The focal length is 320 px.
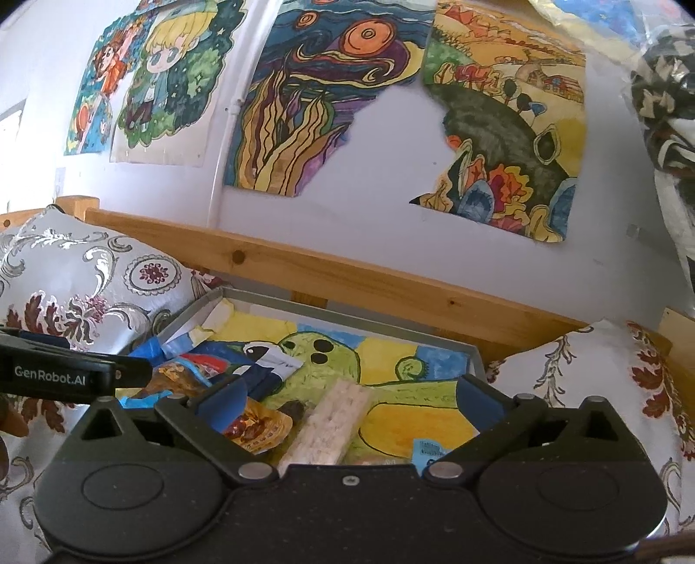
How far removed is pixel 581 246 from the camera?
15.87 inches

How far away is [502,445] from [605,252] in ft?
1.667

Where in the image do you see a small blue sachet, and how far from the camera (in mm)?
[428,447], 258 mm

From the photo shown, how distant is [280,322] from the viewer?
42.0cm

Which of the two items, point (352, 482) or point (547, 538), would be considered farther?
point (352, 482)

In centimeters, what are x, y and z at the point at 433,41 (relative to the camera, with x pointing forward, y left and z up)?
(36.2, -12.4, 38.5)

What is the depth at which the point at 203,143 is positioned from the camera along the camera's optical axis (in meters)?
0.458

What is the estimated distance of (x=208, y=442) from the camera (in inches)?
2.53

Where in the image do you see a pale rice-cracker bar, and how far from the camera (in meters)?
[334, 421], 0.245 meters

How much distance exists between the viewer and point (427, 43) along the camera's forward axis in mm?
365

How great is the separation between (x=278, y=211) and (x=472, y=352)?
1.119ft

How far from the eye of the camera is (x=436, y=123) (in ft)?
1.313

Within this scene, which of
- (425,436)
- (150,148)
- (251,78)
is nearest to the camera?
(425,436)

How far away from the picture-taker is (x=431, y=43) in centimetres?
36.3

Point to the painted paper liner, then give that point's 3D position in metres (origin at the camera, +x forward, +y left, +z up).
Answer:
[391, 360], at (0.388, -0.048, -0.075)

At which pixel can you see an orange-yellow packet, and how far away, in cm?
(256, 425), 22.7 cm

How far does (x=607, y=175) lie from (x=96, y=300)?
72.7 cm

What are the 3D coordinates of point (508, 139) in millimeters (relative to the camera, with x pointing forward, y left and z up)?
(385, -225, 227)

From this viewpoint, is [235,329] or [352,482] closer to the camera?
[352,482]

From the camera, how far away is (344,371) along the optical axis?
36.6 centimetres

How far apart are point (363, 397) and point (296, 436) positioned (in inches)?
3.04
